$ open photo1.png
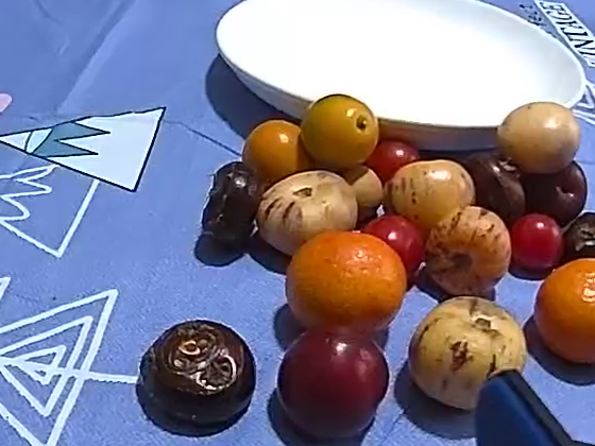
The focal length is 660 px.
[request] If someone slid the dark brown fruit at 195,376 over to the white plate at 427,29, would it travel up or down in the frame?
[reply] up
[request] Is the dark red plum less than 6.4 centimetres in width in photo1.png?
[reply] Yes
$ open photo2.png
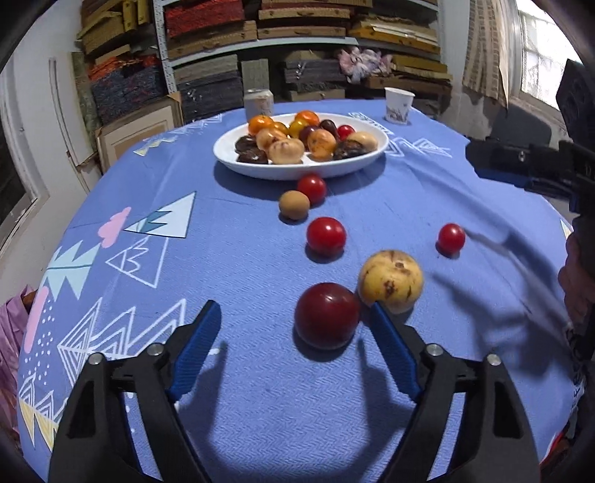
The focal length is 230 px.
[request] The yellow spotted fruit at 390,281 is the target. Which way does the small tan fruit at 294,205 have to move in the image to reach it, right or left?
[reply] right
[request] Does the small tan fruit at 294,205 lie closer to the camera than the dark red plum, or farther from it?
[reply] farther
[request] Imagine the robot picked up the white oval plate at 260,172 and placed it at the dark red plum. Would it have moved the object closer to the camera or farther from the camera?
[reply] closer
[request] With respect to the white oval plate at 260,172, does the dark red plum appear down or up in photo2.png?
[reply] down
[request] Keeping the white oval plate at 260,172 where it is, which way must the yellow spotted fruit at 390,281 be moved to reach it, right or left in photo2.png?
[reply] left
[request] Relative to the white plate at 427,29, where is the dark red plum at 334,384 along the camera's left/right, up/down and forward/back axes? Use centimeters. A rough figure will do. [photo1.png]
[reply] 14 left, 20 down and 30 back
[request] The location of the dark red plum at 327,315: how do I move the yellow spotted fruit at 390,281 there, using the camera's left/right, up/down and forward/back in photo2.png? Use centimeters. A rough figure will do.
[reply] 4 left, 2 down and 1 back
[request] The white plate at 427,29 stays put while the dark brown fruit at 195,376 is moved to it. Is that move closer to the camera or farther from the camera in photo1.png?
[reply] farther
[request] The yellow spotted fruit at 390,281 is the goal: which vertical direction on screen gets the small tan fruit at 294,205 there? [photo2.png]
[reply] down
